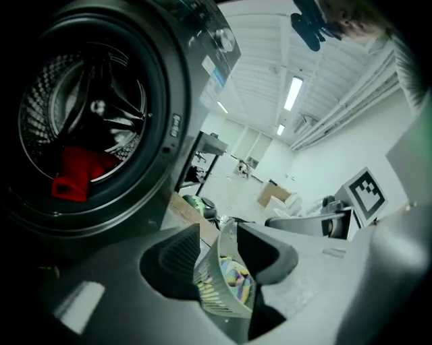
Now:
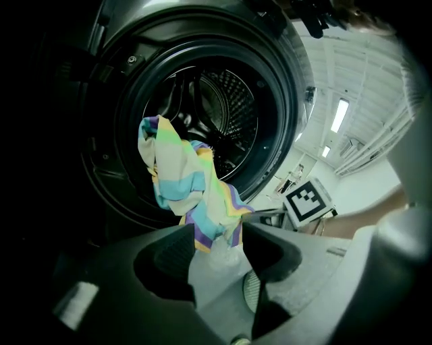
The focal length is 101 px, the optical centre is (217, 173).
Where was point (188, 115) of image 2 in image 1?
[100, 101]
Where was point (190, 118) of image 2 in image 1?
[102, 104]
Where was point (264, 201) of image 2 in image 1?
[223, 183]
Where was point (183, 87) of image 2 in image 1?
[93, 71]
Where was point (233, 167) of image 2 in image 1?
[133, 150]
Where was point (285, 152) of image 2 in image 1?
[185, 116]
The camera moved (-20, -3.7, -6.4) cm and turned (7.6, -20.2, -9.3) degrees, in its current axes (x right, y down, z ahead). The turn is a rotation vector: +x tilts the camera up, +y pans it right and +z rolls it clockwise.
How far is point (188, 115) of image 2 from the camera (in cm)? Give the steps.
Match in image 1: (100, 101)
Lens distortion: too large to triangulate
Estimated depth ≈ 51.3 cm
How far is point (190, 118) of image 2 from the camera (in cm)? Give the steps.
Match in image 1: (102, 104)
Lens distortion: too large to triangulate
Estimated depth ≈ 52.3 cm
